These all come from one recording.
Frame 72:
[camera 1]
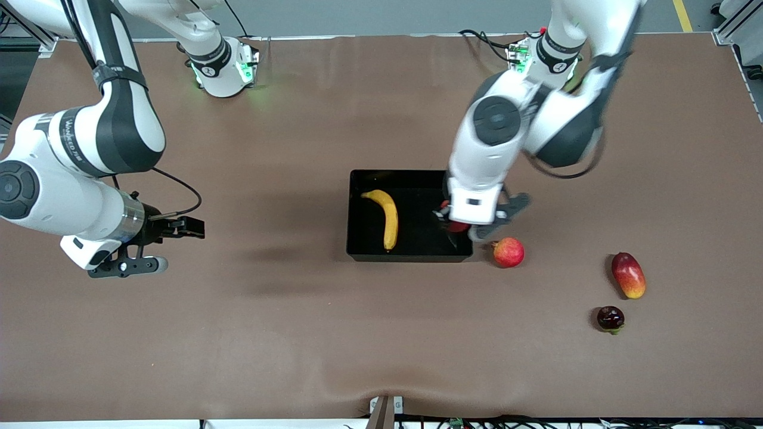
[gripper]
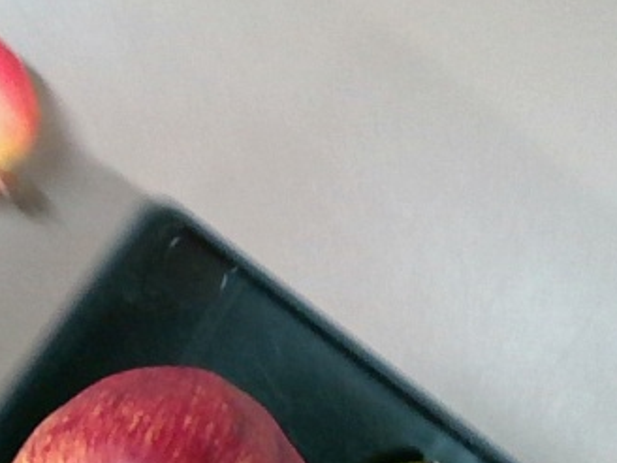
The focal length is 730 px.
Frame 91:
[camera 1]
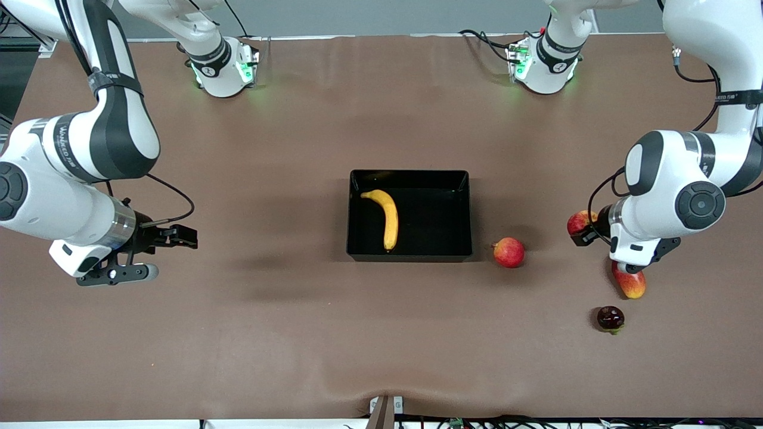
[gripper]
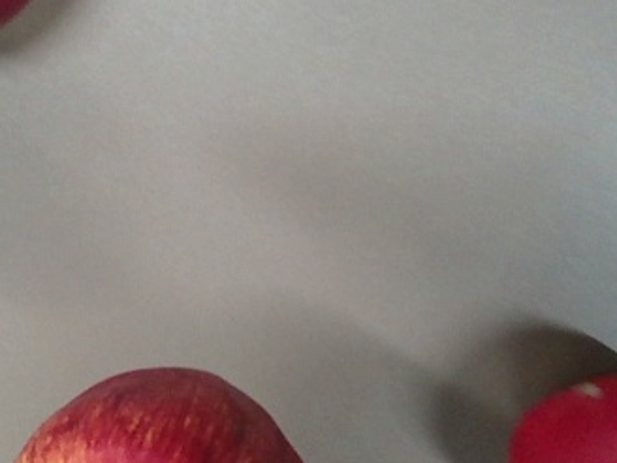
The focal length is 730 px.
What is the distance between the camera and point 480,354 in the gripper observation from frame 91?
approx. 31.4 centimeters
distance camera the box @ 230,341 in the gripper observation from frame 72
approx. 41.3 centimeters
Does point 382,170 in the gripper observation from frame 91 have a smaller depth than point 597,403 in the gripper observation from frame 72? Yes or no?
yes
